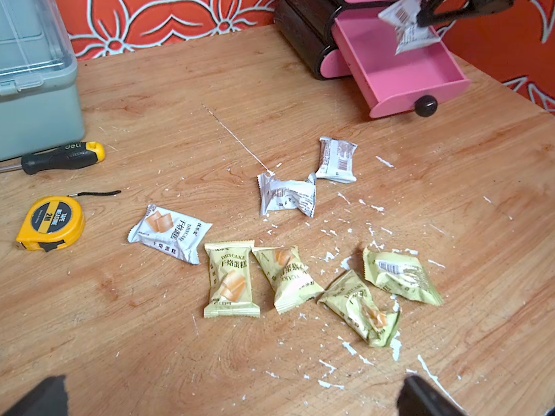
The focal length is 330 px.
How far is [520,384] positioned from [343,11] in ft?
1.636

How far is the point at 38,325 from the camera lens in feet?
0.925

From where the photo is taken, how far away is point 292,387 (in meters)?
0.301

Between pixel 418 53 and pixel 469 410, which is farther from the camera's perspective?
pixel 418 53

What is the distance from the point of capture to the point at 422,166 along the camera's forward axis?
0.512m

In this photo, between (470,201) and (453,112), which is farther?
(453,112)

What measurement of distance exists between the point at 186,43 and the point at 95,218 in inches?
16.01

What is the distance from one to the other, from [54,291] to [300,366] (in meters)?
0.248

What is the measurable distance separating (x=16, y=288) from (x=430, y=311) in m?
0.422

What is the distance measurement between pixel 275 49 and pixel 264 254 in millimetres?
447

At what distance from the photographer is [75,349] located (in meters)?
0.278

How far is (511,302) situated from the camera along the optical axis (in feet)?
1.313

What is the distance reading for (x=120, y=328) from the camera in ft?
0.974

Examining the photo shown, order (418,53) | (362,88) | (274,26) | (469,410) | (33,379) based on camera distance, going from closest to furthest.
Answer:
(33,379) < (469,410) < (362,88) < (418,53) < (274,26)

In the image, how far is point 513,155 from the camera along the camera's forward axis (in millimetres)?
563

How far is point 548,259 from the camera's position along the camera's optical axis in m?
0.448

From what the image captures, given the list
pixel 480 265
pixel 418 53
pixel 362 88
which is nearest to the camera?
pixel 480 265

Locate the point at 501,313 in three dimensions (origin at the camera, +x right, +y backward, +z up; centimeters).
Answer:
(22.9, -39.0, -10.3)

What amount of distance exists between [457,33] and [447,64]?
0.325 metres

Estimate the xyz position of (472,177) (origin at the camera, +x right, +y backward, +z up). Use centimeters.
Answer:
(26.7, -51.6, 4.0)

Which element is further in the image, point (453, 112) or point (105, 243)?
point (453, 112)

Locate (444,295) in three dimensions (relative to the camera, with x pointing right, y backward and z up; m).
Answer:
(0.174, -0.391, -0.087)

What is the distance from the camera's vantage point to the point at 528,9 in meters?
0.719
